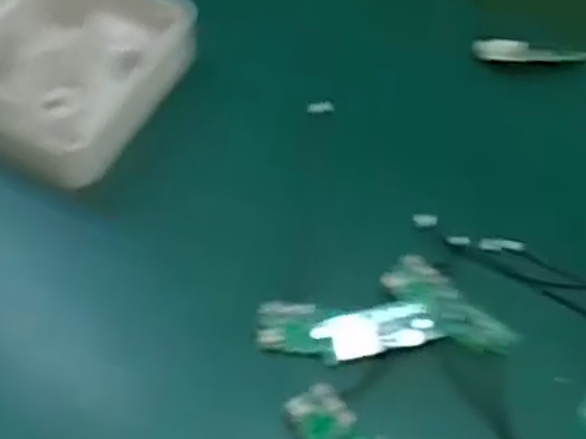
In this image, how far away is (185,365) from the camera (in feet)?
1.698

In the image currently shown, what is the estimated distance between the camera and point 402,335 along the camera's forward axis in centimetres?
45.6

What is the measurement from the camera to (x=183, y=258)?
1.783 ft

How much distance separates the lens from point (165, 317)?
1.744ft

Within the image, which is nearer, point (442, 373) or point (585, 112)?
point (442, 373)

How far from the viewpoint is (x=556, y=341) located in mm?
463

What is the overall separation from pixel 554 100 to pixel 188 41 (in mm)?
233

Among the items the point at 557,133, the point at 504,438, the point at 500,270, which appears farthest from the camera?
the point at 557,133

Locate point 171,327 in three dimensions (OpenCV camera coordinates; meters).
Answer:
(-0.072, 0.064, 0.530)

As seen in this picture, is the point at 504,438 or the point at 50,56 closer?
the point at 504,438

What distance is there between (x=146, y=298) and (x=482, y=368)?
20.3 centimetres

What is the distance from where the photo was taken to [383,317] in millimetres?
460

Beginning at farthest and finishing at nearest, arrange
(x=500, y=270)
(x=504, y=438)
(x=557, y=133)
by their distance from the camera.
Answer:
(x=557, y=133) → (x=500, y=270) → (x=504, y=438)

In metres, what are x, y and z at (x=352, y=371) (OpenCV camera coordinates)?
(0.029, 0.076, 0.448)

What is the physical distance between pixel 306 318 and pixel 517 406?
11.3 centimetres

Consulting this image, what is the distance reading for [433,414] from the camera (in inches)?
17.44

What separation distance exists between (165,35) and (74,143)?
0.277ft

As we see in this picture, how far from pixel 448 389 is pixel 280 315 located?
92 mm

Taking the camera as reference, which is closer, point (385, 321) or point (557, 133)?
point (385, 321)

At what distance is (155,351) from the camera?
523 millimetres

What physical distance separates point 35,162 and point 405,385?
0.764 feet

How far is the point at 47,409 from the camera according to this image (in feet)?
1.600

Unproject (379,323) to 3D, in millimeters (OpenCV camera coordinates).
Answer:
(44, 53, 458)
